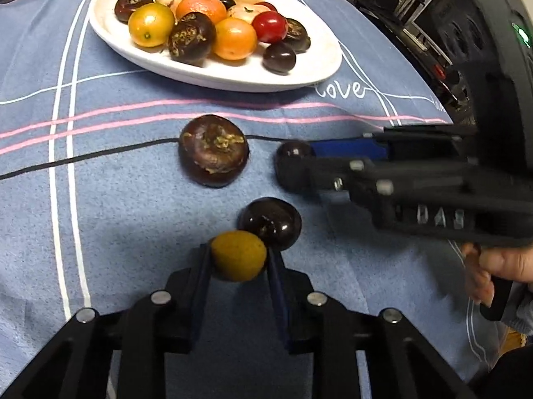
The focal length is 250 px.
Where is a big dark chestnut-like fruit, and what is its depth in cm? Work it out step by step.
Location: (213, 149)
Edges: (182, 130), (241, 171)
Apparent span = √((241 - 182)² + (171 - 130)²) = 72 px
Real span ≈ 4.0 cm
Distance from the camera = focal length · real span / apparent span = 250 · 4.0 / 72 = 13.9 cm
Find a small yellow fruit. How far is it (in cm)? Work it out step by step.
Location: (238, 252)
Edges: (212, 256), (266, 256)
Apparent span = 266 - 212 = 54 px
Real span ≈ 2.5 cm
Distance from the camera = focal length · real span / apparent span = 250 · 2.5 / 54 = 11.6 cm
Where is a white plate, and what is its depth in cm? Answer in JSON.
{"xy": [323, 58], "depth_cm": 22.0}
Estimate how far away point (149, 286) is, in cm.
11.4
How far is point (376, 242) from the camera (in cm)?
16.1
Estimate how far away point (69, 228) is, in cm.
11.4
